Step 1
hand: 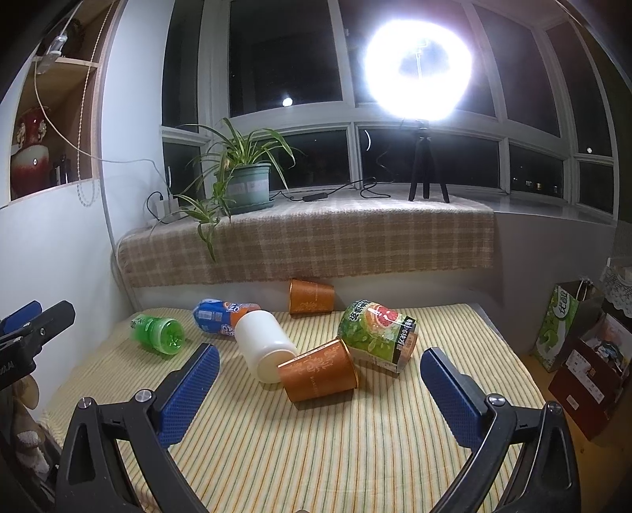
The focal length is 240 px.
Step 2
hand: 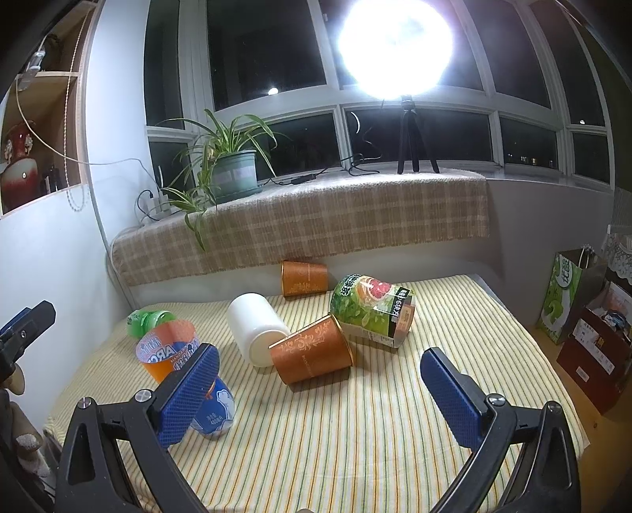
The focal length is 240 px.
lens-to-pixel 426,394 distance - 22.5 cm
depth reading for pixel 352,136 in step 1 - 103.0 cm
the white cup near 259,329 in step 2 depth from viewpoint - 28.2 cm
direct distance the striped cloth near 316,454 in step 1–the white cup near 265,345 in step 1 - 14.8 cm
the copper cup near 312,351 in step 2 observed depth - 25.5 cm
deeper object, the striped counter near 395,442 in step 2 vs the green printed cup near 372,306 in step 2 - The green printed cup
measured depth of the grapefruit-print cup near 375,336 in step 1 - 29.4 cm
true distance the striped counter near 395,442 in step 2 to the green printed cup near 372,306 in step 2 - 16.0 cm
